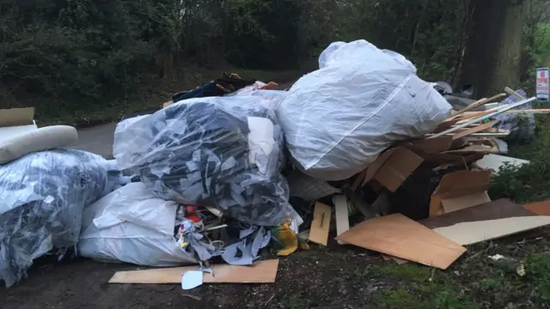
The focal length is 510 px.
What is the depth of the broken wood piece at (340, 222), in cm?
366.5
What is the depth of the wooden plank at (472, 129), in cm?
398.8
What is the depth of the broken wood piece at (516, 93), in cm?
506.2
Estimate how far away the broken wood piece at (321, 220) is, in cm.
358.6
